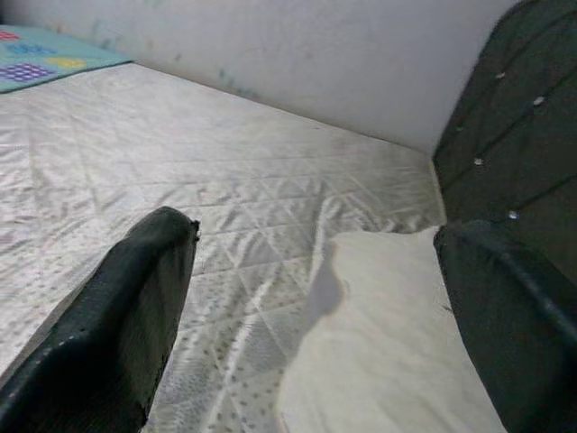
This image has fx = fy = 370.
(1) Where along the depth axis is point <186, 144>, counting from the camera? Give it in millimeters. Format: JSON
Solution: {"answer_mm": 1015}
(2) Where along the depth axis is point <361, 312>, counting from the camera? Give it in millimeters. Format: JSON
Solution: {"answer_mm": 454}
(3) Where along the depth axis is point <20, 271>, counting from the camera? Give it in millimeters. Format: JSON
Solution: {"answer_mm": 568}
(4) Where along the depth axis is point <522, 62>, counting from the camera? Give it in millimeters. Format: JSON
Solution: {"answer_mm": 828}
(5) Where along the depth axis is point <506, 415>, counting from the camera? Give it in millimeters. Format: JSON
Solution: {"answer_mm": 74}
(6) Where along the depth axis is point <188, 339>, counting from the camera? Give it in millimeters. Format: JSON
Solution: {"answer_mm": 536}
